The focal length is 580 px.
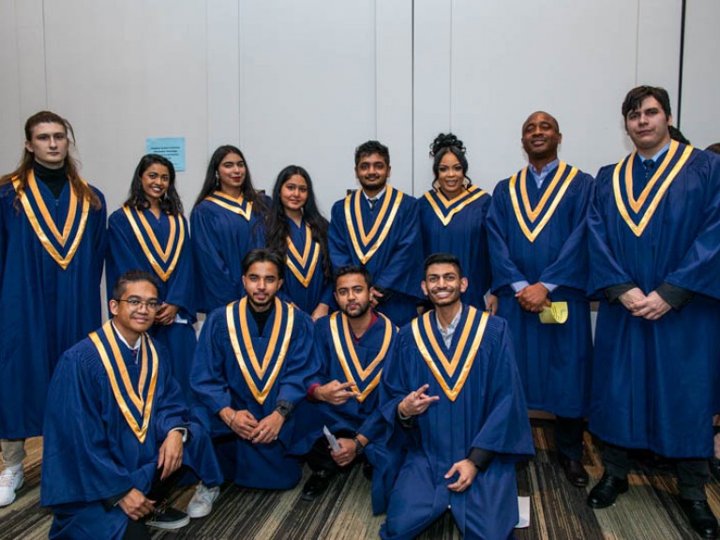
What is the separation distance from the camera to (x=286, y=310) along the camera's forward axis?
327 centimetres

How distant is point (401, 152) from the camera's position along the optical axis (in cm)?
482

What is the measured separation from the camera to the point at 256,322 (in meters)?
3.19

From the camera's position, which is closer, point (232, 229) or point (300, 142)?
point (232, 229)

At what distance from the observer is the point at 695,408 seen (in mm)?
2752

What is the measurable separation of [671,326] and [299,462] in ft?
7.09

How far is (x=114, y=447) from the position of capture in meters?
2.60

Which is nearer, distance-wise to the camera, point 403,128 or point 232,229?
point 232,229

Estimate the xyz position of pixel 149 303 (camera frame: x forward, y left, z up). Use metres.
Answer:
(2.74, 0.99, -0.16)

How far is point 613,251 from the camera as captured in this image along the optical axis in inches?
117

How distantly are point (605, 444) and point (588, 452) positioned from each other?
0.81 meters

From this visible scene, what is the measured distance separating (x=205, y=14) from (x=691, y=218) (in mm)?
4241

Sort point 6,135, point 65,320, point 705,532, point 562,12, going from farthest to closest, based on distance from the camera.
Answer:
point 6,135
point 562,12
point 65,320
point 705,532

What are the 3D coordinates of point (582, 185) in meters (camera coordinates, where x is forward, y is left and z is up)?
(3.39, -1.29, 0.49)

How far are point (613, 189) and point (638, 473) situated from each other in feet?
5.52

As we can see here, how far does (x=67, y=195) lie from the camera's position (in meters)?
3.34

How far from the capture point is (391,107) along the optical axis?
4.79 m

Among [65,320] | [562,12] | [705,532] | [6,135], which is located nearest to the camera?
[705,532]

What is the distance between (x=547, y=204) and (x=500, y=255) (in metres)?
0.40

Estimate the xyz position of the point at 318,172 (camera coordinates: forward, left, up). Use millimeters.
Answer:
(5023, 359, 835)

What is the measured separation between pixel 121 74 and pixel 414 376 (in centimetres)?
419

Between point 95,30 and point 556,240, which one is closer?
point 556,240

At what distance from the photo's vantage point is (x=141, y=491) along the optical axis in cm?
254
